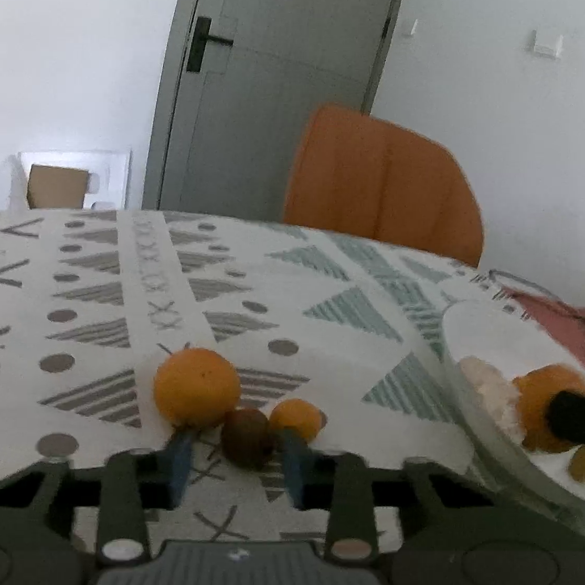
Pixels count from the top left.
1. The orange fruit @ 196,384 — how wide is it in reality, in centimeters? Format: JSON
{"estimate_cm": 3.8}
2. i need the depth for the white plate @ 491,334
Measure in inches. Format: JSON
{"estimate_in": 10.6}
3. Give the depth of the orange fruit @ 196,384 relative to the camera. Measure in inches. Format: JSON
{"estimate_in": 6.3}
